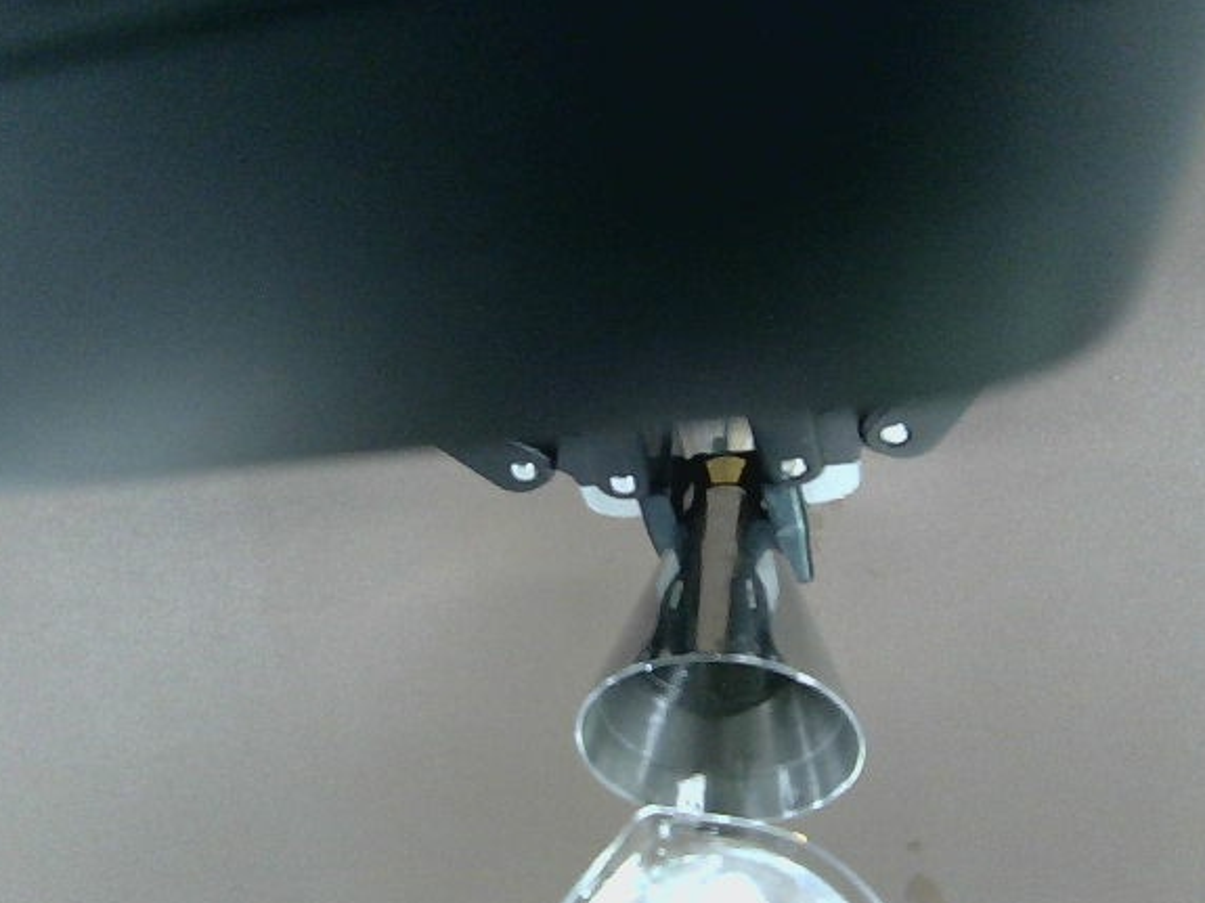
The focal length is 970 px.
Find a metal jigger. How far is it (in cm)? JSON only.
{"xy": [713, 721], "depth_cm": 19.0}
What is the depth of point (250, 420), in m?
0.15
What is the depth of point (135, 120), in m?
0.11
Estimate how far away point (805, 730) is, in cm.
18.4
